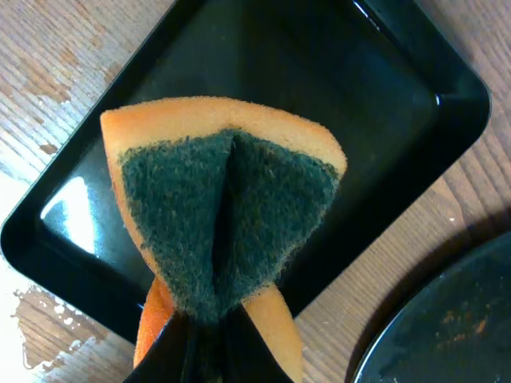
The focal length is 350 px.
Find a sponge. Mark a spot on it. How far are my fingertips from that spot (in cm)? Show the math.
Where the fingertips would meet: at (206, 314), depth: about 9.5 cm
Sponge: at (227, 168), depth: about 7.5 cm
Ahead = object depth - fingertip depth = 7.5 - 9.5 = -2.0 cm
Right of the fingertips: about 0.5 cm
Down from the fingertips: about -3.9 cm
Total distance = sqrt(ahead^2 + right^2 + down^2) = sqrt((-2.0)^2 + 0.5^2 + (-3.9)^2) = 4.4 cm
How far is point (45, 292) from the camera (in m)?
0.265
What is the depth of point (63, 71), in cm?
22.1
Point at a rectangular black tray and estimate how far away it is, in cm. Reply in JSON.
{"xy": [350, 63], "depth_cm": 23.0}
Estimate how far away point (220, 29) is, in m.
0.218
